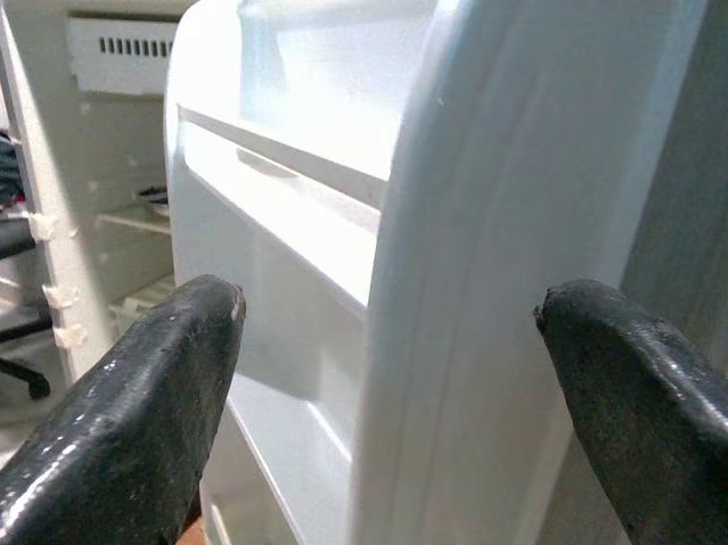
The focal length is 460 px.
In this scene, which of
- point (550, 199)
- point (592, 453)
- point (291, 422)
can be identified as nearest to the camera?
point (592, 453)

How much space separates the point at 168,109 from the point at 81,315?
0.546m

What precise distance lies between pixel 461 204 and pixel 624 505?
2.62 inches

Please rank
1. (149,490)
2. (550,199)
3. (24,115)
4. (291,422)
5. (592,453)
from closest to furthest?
(149,490) → (592,453) → (550,199) → (291,422) → (24,115)

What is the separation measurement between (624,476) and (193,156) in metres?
0.400

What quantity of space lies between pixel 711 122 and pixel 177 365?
133 mm

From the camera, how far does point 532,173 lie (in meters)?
0.108

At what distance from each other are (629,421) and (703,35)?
0.095 metres

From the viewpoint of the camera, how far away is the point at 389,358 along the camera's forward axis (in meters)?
0.128

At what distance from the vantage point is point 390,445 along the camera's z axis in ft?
0.459

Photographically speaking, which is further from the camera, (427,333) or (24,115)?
(24,115)

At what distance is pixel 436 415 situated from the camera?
132 mm

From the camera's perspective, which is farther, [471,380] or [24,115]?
[24,115]

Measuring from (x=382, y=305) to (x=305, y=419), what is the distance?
0.952 feet

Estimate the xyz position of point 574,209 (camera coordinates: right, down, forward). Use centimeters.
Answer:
(5.2, -1.6, 11.4)

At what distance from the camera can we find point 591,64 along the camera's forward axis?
10.5cm

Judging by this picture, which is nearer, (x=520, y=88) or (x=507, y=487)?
(x=520, y=88)

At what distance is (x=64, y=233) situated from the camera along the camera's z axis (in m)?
0.735

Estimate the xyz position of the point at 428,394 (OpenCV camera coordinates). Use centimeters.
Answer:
(1.8, 3.4, 12.9)

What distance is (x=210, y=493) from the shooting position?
569 mm

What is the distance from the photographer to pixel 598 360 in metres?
0.080

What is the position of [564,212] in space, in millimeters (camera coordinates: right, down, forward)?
(50, -15, 114)

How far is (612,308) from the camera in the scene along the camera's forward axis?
0.268ft
